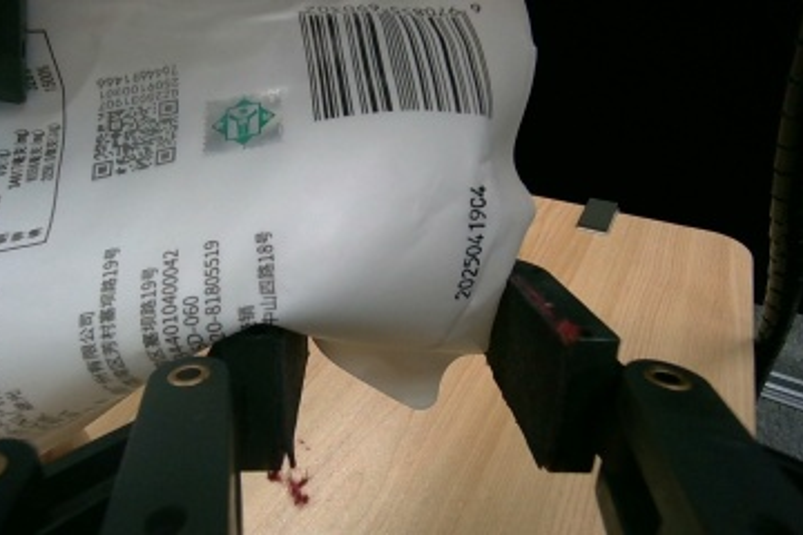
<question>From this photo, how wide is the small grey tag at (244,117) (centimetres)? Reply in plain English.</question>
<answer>roughly 1.2 cm</answer>
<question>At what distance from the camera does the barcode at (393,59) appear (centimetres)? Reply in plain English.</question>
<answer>Somewhere near 7.7 cm.</answer>
